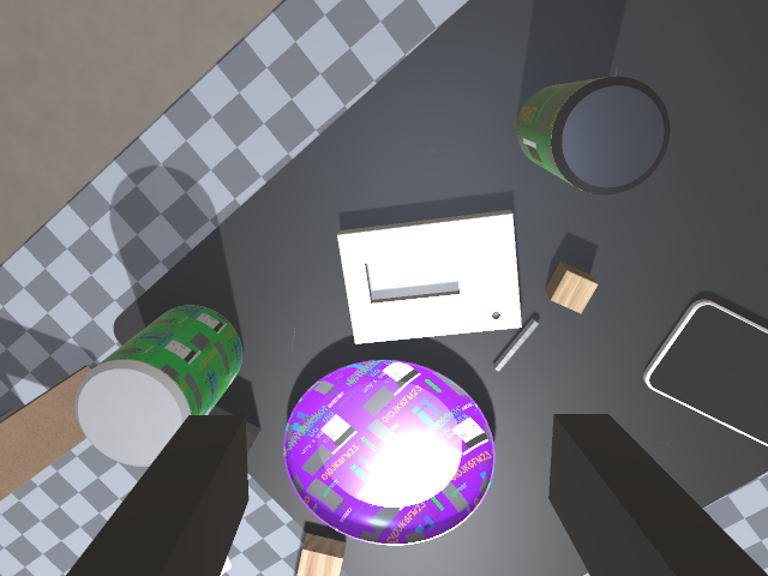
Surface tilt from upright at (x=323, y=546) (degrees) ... 0
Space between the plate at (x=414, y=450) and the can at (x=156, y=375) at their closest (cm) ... 5.1
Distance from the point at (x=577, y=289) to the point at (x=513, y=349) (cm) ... 6.7
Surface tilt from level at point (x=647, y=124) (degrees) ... 0
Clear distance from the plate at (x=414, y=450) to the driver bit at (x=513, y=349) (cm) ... 2.7
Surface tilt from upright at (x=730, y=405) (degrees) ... 90
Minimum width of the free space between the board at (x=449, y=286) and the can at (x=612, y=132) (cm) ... 3.5
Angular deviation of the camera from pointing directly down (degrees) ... 18
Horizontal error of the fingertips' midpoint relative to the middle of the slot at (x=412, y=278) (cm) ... 3.8
